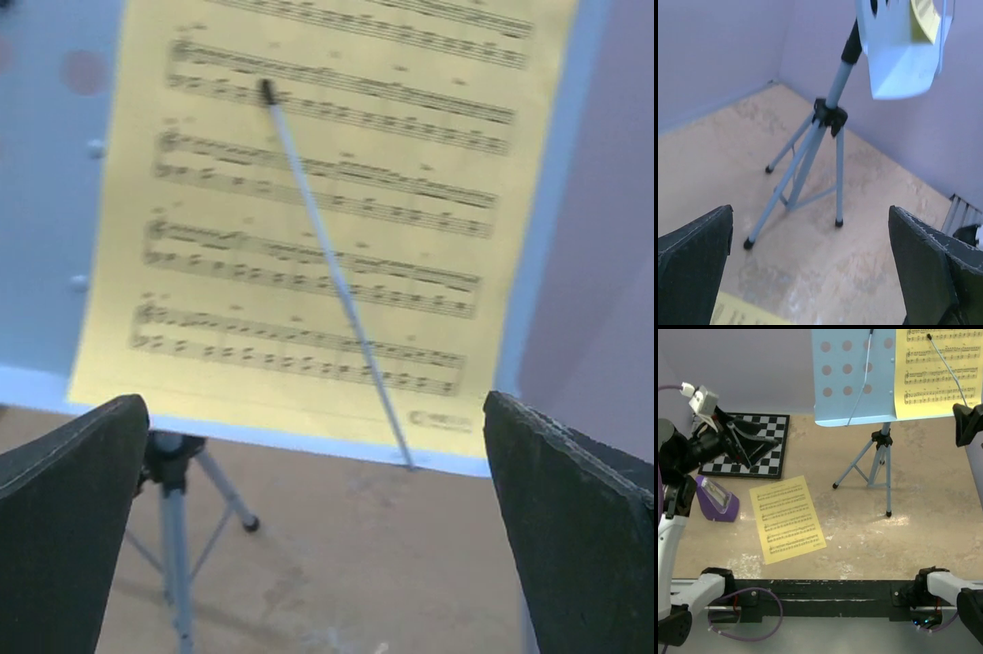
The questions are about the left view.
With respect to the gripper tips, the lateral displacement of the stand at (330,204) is 0.008 m to the right.
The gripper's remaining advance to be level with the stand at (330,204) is 0.157 m.
